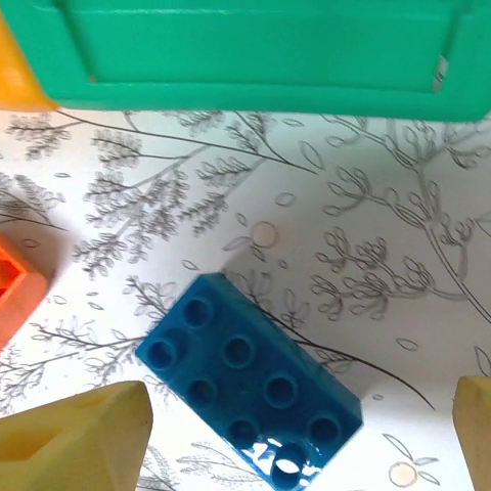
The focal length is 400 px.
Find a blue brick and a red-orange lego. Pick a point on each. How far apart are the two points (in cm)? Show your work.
Blue brick: at (236, 368), depth ≈ 11.1 cm
Red-orange lego: at (6, 288), depth ≈ 12.9 cm
Gap in the image plane ≈ 8.1 cm
Depth gap = 12.9 − 11.1 = 1.8 cm
Distance = √(gap in the image plane² + depth gap²) = √(8.1² + 1.8²) = 8.3 cm
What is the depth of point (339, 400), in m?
0.111
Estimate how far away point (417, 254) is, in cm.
13.0
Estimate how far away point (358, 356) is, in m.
0.130
